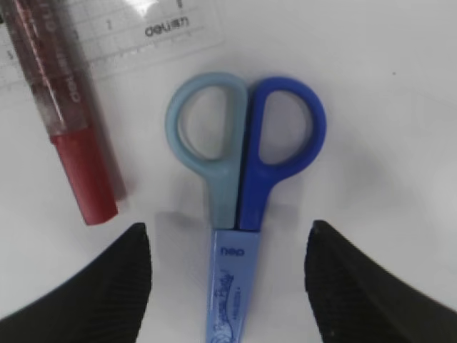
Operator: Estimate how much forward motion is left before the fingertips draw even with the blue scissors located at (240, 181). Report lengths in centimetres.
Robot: Still 0.9 cm.
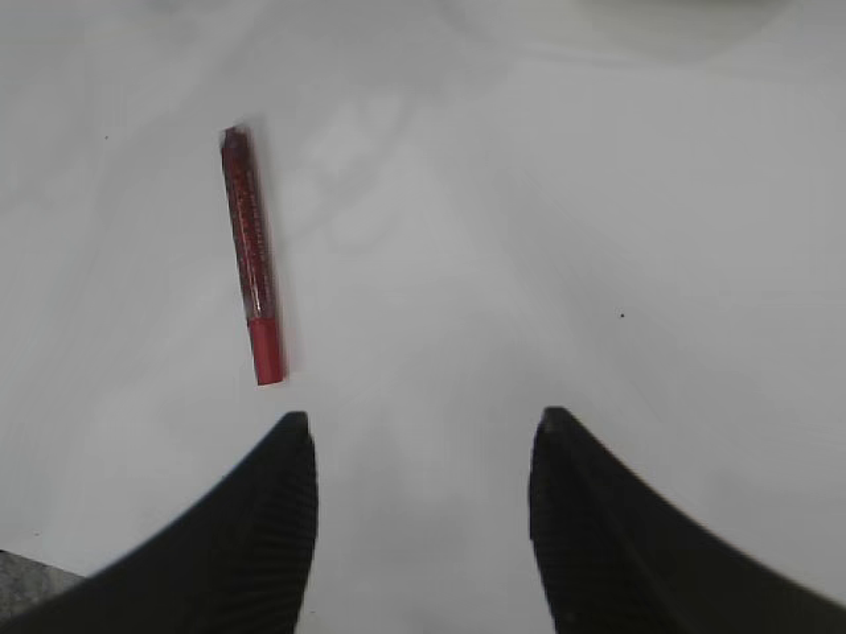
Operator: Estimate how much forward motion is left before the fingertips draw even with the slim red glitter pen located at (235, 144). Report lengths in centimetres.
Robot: Still 22.6 cm.
